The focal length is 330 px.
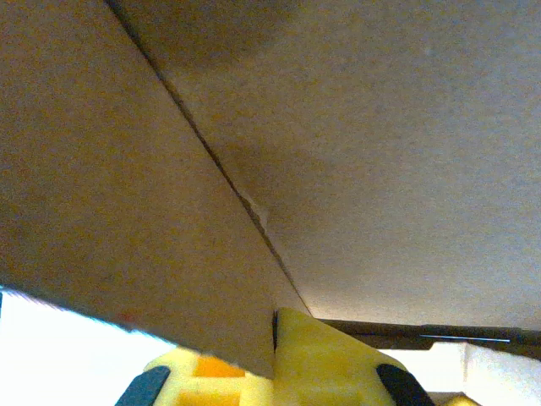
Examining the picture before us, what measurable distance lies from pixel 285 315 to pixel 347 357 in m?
0.021

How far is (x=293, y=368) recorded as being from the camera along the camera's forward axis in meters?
0.063

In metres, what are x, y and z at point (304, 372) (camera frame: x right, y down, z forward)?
(0.007, 0.032, 0.062)

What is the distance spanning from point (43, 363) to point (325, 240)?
0.989 m

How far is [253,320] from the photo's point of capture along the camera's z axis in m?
0.071

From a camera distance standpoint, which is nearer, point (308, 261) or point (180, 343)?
point (180, 343)

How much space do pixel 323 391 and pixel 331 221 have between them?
3.8cm

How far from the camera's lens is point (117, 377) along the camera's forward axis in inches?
30.91

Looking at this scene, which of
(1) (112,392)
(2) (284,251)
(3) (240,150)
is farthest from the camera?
(1) (112,392)

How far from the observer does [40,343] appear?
826mm

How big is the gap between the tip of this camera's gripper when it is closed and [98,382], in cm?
88.8

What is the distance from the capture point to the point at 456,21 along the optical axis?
39mm

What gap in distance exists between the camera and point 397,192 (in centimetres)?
6.9

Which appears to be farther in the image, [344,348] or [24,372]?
[24,372]

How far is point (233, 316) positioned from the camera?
0.202 feet

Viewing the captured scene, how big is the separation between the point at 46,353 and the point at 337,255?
983 millimetres

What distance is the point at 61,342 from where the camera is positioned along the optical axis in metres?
0.828

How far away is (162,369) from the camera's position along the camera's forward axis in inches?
2.48

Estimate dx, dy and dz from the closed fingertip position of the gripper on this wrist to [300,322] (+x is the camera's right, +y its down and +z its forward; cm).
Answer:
(0.7, -0.6, -1.1)

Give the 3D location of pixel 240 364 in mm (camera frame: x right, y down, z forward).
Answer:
(-5, 30, 62)

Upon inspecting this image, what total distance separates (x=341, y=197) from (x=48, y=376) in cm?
99.7

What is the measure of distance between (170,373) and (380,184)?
5.5 centimetres

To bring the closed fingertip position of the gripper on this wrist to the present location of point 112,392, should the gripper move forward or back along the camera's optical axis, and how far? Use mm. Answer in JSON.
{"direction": "forward", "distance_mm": 679}

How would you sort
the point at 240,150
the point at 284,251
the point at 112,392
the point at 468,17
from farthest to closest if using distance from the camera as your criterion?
the point at 112,392 > the point at 284,251 > the point at 240,150 > the point at 468,17

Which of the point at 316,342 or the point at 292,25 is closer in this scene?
the point at 292,25

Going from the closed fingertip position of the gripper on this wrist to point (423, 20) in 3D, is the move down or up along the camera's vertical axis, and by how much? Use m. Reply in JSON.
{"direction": "up", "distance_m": 0.057}

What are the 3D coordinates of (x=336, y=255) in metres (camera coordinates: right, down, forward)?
(0.021, 0.015, 0.100)
